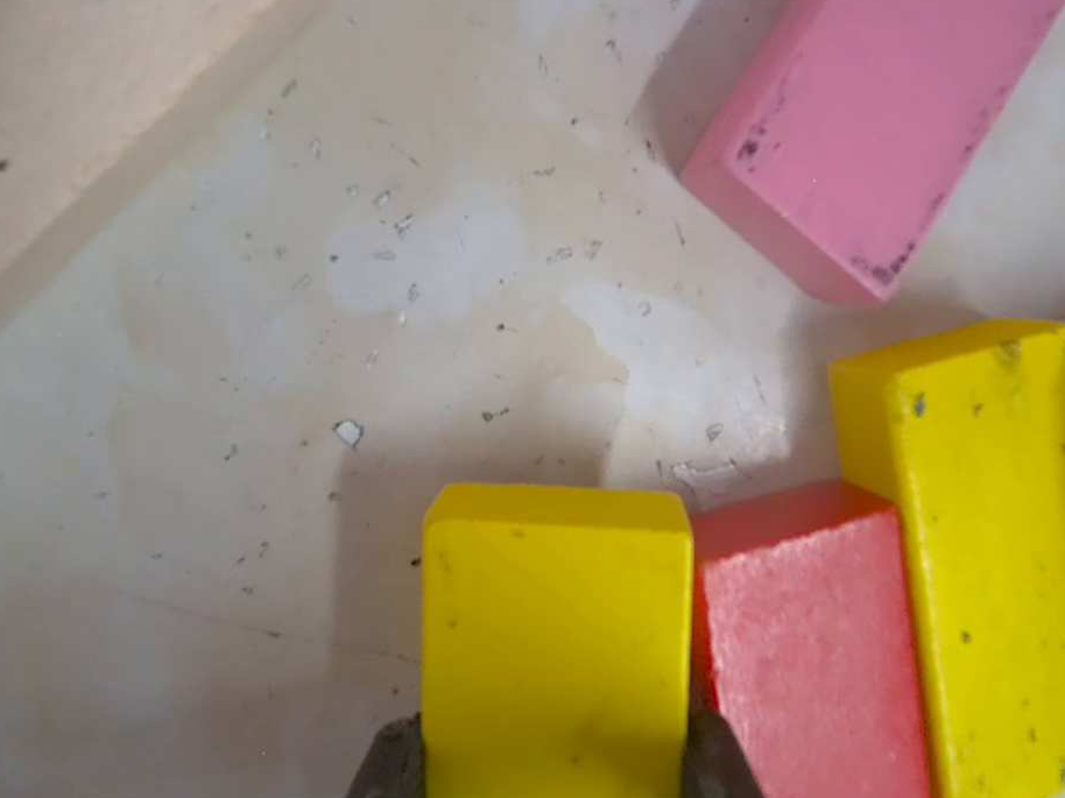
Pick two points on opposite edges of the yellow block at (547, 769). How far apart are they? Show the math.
True size ≈ 2.8 cm
Edge pixels: (428, 769), (680, 770)
Size in pixels = sqrt((680 - 428)^2 + (770 - 769)^2) = 252 px
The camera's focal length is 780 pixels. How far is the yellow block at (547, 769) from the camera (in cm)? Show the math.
Distance = focal length * true size / size in pixels = 780 * 2.8 / 252 = 8.7 cm
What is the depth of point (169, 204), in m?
0.093
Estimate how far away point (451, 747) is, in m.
0.087
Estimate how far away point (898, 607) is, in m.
0.101
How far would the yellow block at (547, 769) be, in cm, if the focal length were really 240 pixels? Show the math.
Distance = focal length * true size / size in pixels = 240 * 2.8 / 252 = 2.7 cm
